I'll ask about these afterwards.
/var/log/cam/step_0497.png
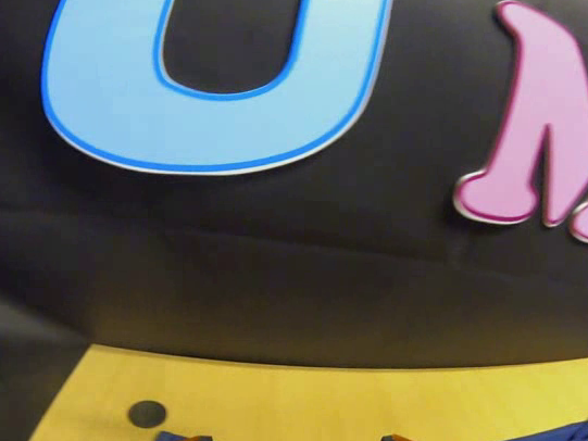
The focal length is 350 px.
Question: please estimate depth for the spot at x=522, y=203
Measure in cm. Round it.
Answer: 35 cm

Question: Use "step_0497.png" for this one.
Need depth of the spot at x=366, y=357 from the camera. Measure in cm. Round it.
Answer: 48 cm

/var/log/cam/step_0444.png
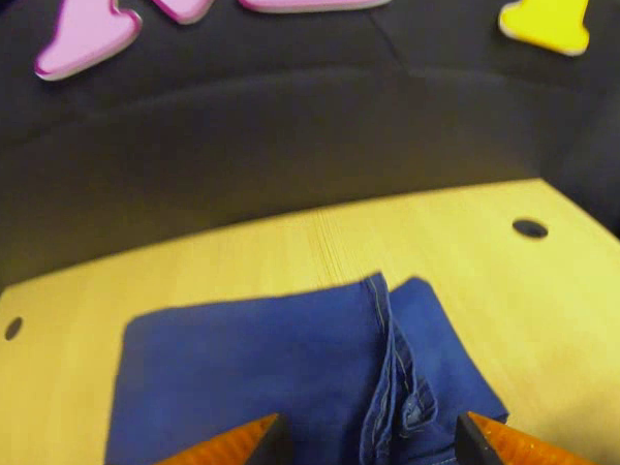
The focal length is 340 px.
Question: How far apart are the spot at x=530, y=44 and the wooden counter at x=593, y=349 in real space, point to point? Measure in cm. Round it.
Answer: 42 cm

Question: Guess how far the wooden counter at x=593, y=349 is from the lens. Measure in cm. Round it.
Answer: 23 cm

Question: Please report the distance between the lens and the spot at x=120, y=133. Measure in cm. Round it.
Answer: 31 cm

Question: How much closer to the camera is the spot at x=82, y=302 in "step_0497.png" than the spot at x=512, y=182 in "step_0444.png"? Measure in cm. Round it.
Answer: 9 cm

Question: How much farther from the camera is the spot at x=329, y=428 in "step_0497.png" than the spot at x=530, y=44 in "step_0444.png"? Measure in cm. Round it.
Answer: 11 cm

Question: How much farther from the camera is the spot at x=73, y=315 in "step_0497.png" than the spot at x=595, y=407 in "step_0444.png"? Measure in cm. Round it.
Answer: 24 cm

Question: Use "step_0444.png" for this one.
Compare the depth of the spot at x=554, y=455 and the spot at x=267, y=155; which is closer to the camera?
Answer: the spot at x=554, y=455

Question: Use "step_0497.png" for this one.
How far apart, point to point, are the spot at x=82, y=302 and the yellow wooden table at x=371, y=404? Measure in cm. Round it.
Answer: 45 cm

